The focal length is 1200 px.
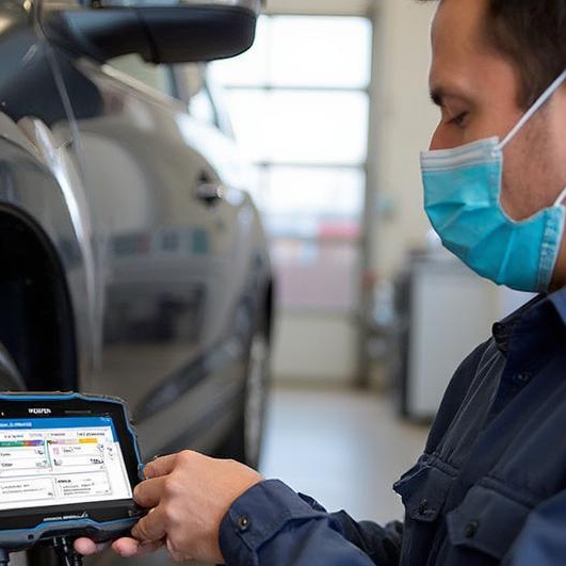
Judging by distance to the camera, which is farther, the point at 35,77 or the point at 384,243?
the point at 384,243

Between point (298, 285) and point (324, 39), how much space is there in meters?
1.82

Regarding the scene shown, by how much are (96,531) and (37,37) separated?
0.77 metres

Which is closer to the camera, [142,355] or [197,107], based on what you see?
[142,355]

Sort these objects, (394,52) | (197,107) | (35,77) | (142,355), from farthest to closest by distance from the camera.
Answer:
(394,52) → (197,107) → (142,355) → (35,77)

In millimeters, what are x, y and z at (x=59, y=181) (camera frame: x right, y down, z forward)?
(-284, -128, 1512)

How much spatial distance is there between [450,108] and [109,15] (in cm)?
83

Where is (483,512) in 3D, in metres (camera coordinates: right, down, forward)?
(0.15, 0.17, 0.90)

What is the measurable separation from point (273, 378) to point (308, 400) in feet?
4.46

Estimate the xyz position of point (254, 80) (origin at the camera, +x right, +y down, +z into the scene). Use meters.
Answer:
(-0.22, -1.49, 8.95)

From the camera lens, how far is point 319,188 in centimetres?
901

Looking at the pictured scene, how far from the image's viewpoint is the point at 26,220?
1387mm

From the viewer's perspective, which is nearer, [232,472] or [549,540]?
[549,540]

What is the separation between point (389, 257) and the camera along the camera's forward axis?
895cm

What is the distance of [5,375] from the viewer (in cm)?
128

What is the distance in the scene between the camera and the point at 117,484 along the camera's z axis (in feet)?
3.55

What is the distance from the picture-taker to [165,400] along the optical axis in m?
2.18

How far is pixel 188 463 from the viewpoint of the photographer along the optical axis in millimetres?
975

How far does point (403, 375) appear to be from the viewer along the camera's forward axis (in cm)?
701

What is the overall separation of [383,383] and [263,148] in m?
1.95

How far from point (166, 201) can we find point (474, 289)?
493 centimetres

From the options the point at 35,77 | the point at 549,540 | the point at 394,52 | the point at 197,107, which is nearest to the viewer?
the point at 549,540

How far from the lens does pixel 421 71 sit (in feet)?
28.9
